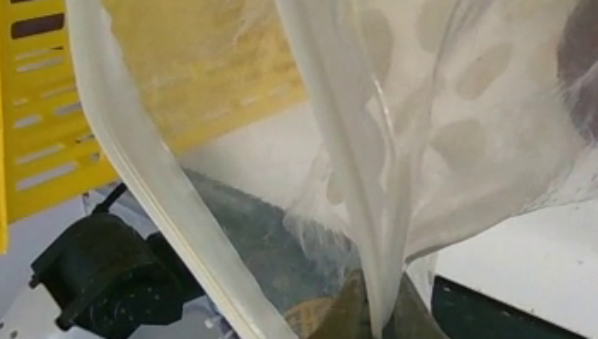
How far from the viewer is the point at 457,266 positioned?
429mm

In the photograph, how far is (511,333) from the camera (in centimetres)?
41.3

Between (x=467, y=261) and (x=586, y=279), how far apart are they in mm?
76

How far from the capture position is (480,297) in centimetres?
42.6

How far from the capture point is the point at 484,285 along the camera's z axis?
1.371 ft

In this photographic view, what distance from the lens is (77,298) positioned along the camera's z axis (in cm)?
55.2

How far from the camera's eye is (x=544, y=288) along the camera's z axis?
1.264 feet

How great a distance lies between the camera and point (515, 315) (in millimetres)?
409

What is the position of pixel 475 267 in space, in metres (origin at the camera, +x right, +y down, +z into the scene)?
(0.102, 0.056, 0.419)

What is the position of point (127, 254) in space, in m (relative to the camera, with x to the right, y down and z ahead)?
(-0.127, 0.063, 0.572)

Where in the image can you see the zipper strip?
[156,187]

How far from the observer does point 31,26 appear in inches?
12.42

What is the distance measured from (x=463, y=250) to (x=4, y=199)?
0.785ft
